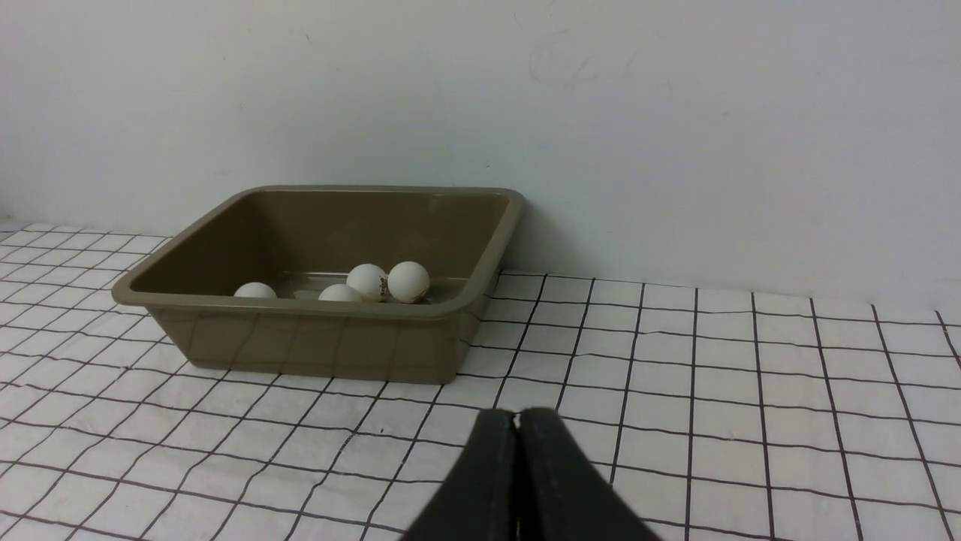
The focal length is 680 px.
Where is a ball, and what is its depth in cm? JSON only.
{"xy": [408, 279], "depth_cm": 63.4}
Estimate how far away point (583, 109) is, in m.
0.59
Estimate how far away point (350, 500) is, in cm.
44.9
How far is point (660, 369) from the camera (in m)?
0.54
